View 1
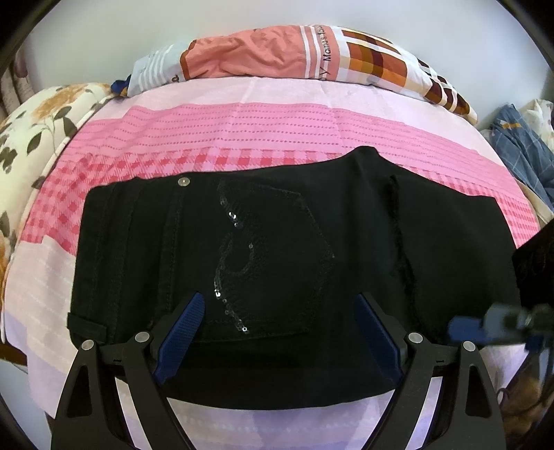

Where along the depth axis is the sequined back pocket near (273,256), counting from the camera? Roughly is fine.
Approx. 159 mm

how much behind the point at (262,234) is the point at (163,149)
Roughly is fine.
Approx. 100 mm

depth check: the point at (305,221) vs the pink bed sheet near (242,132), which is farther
The pink bed sheet near (242,132)

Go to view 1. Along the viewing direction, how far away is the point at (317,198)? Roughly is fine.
Approx. 191 mm

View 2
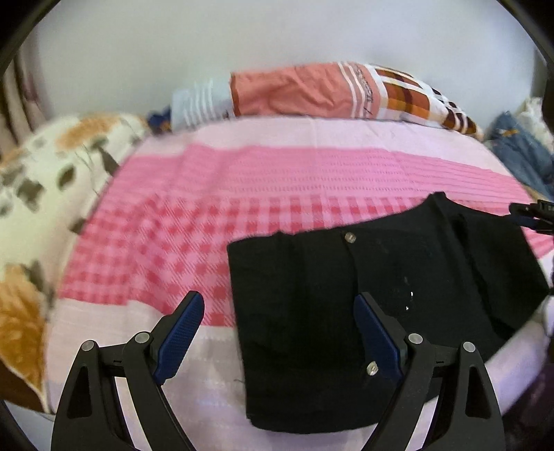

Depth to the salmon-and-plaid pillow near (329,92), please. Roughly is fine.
Approx. 441 mm

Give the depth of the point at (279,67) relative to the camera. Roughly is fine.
Approx. 494 mm

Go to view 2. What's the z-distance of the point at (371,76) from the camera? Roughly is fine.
Approx. 423 mm

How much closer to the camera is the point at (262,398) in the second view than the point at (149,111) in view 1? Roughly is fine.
200 mm

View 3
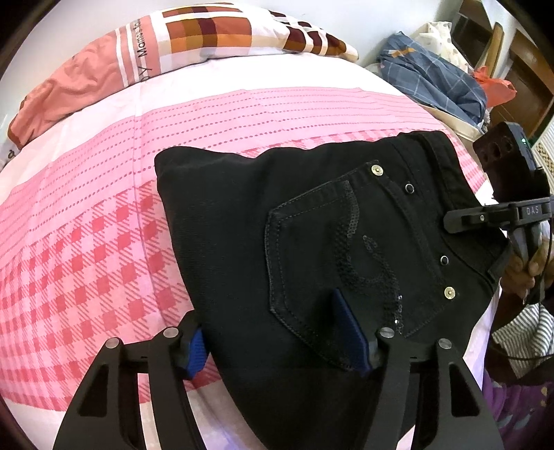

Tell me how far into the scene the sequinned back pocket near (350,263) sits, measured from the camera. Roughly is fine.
Approx. 135 mm

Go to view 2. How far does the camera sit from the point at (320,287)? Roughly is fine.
Approx. 160 mm

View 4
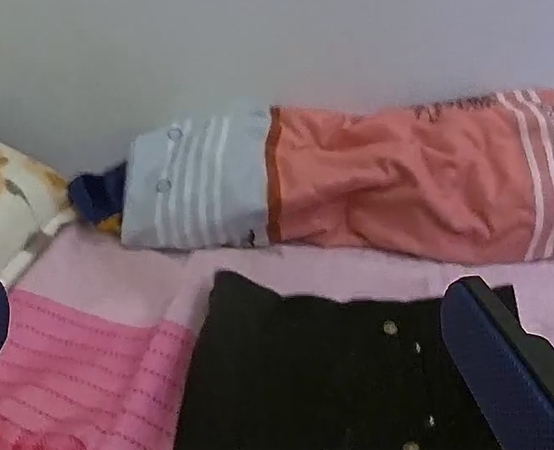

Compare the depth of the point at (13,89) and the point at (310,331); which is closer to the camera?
The point at (310,331)

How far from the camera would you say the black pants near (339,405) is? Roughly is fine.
Approx. 371 mm

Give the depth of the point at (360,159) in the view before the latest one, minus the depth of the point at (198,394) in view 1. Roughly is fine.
61 mm

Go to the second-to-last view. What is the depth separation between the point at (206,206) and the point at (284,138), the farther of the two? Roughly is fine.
Approx. 122 mm

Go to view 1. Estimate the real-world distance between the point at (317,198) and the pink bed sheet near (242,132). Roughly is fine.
Approx. 172 mm

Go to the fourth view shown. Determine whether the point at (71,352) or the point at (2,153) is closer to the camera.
The point at (71,352)

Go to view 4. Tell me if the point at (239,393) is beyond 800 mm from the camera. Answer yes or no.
No

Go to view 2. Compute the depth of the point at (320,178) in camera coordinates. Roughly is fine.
Approx. 320 mm

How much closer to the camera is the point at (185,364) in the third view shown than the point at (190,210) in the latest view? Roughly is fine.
470 mm

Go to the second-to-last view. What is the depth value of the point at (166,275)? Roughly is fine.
Approx. 154 mm

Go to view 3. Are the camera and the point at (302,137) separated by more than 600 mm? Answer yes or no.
No

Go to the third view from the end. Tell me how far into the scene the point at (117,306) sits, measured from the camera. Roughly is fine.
Approx. 195 mm

